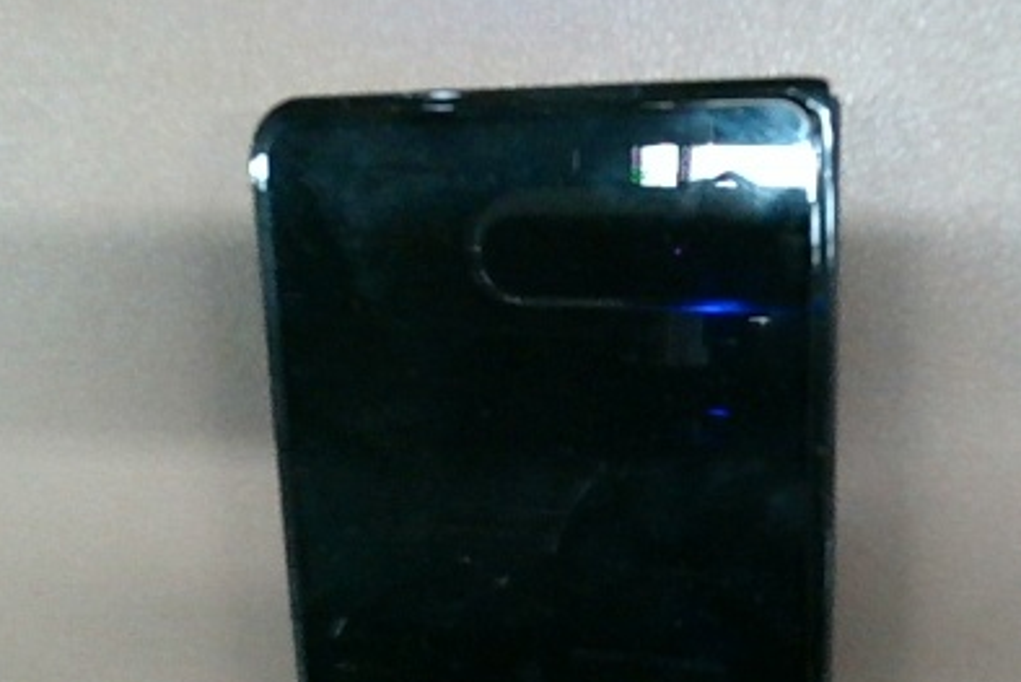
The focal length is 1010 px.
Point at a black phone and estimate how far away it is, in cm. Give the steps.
Pixel: (550, 302)
Edge pixels: (291, 566), (827, 566)
Size in pixels = 827 - 291 = 536 px
True size ≈ 6.8 cm
Depth = focal length · true size / size in pixels = 1010 · 6.8 / 536 = 12.8 cm
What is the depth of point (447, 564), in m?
0.125
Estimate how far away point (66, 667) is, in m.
0.151
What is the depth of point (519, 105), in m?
0.113
